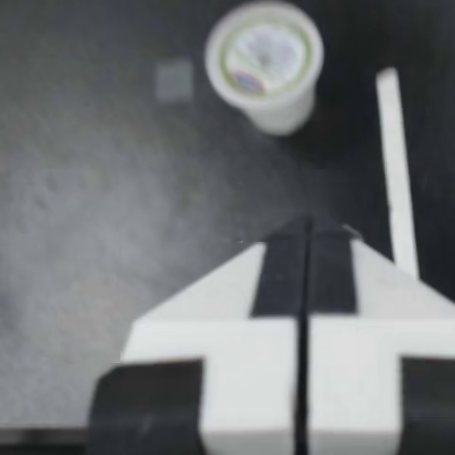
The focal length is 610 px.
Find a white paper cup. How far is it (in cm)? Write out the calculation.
Position in the image: (263, 47)
Edges: (205, 54), (318, 76)
Span in the image = sqrt((318 - 205)^2 + (76 - 54)^2) = 115 px
True span ≈ 5.2 cm
Depth = focal length * true span / span in the image = 610 * 5.2 / 115 = 27.6 cm
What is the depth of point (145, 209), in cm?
29.5
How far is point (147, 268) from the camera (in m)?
0.287
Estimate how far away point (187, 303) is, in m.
0.079
